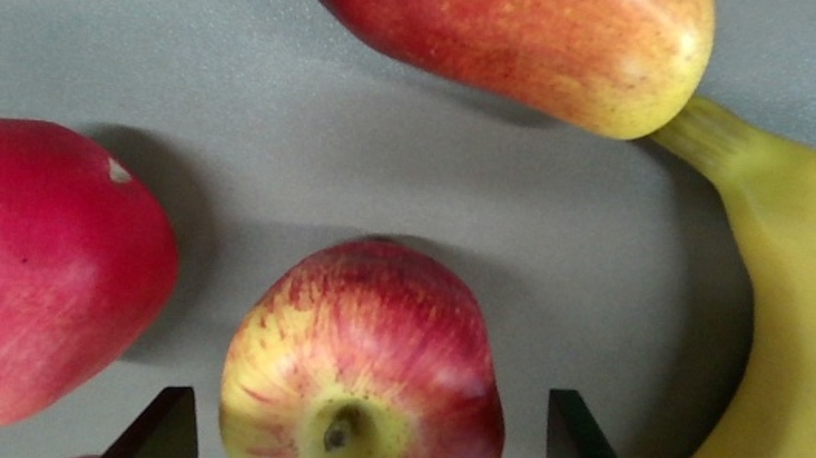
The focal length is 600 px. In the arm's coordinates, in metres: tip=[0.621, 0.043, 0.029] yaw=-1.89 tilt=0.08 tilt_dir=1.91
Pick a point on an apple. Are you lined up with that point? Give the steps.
Apple: at (361, 414)
Going straight down, the gripper lands at: (371, 422)
Gap right in the image ≈ 0.001 m
Gap up in the image ≈ 0.015 m
Image right, in the arm's axes = (cos(yaw), sin(yaw)) = (cos(-1.89), sin(-1.89)) = (-0.314, -0.949)
Image up, in the arm's axes = (-sin(yaw), cos(yaw)) = (0.949, -0.314)
Move = gap right × image right + gap up × image up = 0.001 × (-0.314, -0.949) + 0.015 × (0.949, -0.314) = (0.014, -0.006) m
New position = tip + move = (0.621, 0.043) + (0.014, -0.006) = (0.635, 0.037) m
Length of the move = √(0.014² + (-0.006)²) = 0.015 m
Lined up (within 0.02 m)? 0.015 < 0.02, so yes
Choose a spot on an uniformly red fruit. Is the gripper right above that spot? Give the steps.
Uniformly red fruit: at (26, 267)
Going straight down, the gripper lands at: (371, 422)
Gap right in the image ≈ -0.073 m
Gap up in the image ≈ 0.052 m
Image right, in the arm's axes = (cos(yaw), sin(yaw)) = (cos(-1.89), sin(-1.89)) = (-0.314, -0.949)
Image up, in the arm's axes = (-sin(yaw), cos(yaw)) = (0.949, -0.314)
Move = gap right × image right + gap up × image up = -0.073 × (-0.314, -0.949) + 0.052 × (0.949, -0.314) = (0.072, 0.053) m
New position = tip + move = (0.621, 0.043) + (0.072, 0.053) = (0.693, 0.096) m
Length of the move = √(0.072² + 0.053²) = 0.089 m
Lined up (within 0.02 m)? 0.089 ≥ 0.02, so no
